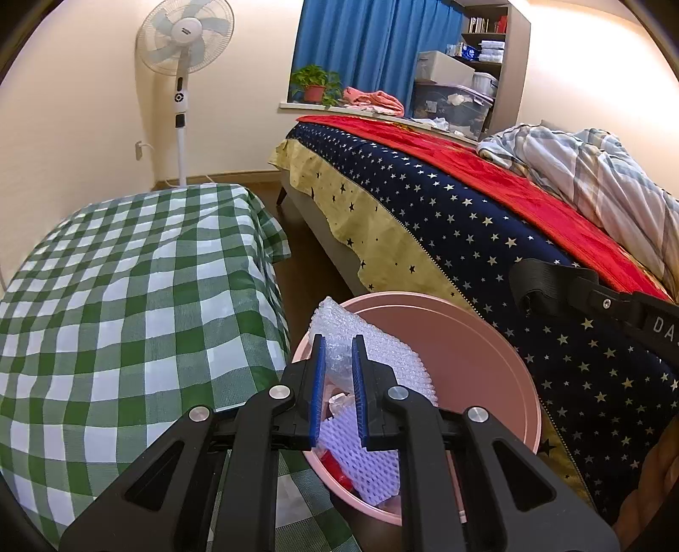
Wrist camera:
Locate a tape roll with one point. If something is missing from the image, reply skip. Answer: skip
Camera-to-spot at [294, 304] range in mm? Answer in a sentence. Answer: Seen from the camera, the spot at [294, 304] lies at a depth of 750 millimeters.
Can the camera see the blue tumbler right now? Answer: No.
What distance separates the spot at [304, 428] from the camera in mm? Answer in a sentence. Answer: The spot at [304, 428] appears at a camera distance of 65 millimeters.
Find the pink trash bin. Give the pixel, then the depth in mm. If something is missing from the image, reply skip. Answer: [480, 340], 274 millimeters
